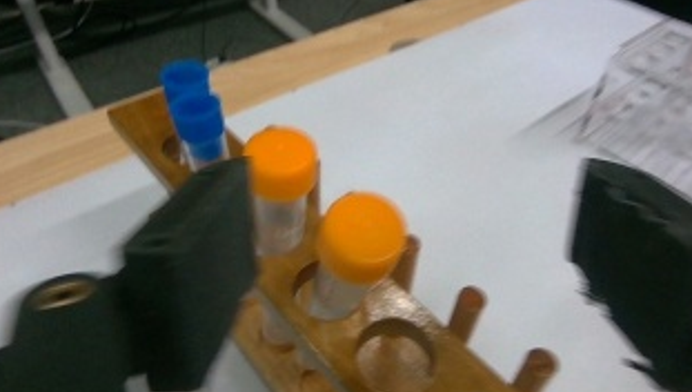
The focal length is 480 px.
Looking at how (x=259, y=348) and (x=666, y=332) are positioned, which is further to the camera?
(x=259, y=348)

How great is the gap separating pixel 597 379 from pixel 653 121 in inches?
7.16

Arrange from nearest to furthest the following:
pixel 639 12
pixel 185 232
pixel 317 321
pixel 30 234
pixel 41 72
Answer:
pixel 185 232 → pixel 317 321 → pixel 30 234 → pixel 639 12 → pixel 41 72

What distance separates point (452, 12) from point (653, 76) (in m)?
0.295

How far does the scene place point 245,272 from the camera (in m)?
0.090

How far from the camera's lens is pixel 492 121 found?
0.360m

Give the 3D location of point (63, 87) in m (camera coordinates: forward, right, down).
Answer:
(1.409, -0.810, -0.311)

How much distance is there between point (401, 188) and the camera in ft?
1.008

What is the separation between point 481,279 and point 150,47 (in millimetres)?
1675

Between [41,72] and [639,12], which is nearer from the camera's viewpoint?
[639,12]

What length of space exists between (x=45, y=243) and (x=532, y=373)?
257mm

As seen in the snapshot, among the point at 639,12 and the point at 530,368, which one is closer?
the point at 530,368

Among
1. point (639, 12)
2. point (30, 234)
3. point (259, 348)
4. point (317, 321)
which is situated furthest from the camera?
point (639, 12)

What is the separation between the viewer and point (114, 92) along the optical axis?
1465 millimetres

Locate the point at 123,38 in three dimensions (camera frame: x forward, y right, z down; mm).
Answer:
(1693, -773, -548)

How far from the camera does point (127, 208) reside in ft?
0.962

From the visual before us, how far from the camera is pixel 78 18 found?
1.751 meters

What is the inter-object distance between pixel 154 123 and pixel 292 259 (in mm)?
97

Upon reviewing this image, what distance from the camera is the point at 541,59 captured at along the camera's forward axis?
42.9 centimetres

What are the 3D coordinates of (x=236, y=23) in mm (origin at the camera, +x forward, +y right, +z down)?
(1791, -404, -643)

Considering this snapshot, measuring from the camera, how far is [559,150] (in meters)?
0.338

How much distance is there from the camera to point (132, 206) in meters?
0.294

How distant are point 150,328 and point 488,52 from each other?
42.8 cm
